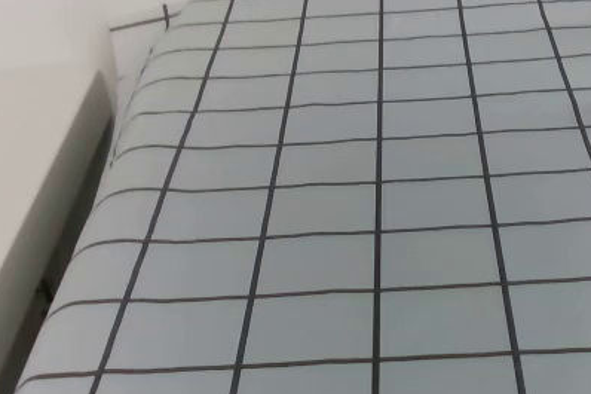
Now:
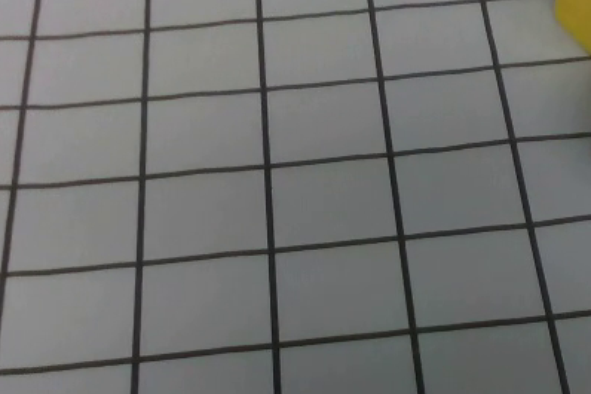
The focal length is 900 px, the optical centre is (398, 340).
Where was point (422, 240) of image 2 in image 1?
[526, 285]
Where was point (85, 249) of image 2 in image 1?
[203, 285]
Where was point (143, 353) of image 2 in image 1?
[245, 362]
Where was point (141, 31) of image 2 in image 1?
[274, 147]
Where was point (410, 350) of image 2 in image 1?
[512, 367]
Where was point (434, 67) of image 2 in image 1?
[537, 169]
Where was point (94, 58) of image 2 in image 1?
[230, 161]
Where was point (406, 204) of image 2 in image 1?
[509, 260]
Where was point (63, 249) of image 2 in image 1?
[182, 284]
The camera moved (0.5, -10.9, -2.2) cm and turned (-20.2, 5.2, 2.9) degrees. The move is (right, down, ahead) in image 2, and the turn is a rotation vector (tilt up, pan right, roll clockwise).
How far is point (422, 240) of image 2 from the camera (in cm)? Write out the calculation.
Same point in image 1: (526, 285)
Lens distortion: small
Corrected for the turn = (526, 285) rotated by (20.2, -5.2, -2.9) degrees = (439, -58)
Shift in y = -58 - 240 = -298 px
Pixels from centre = -58 - 340 = -398 px
Depth = (focal length * move down - pixels from centre * move ahead) / shift = (900 * (-10.9) - (-398) * (-2.2)) / (-298) = (-9810 - 875.6) / (-298) = -10685.6 / (-298) = 35.9 cm
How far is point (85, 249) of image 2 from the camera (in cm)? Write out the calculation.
Same point in image 1: (203, 285)
Lens distortion: small
Corrected for the turn = (203, 285) rotated by (20.2, -5.2, -2.9) degrees = (81, -47)
Shift in y = -47 - 249 = -296 px
Pixels from centre = -47 - 340 = -387 px
Depth = (focal length * move down - pixels from centre * move ahead) / shift = (900 * (-10.9) - (-387) * (-2.2)) / (-296) = (-9810 - 851.4) / (-296) = -10661.4 / (-296) = 36.0 cm
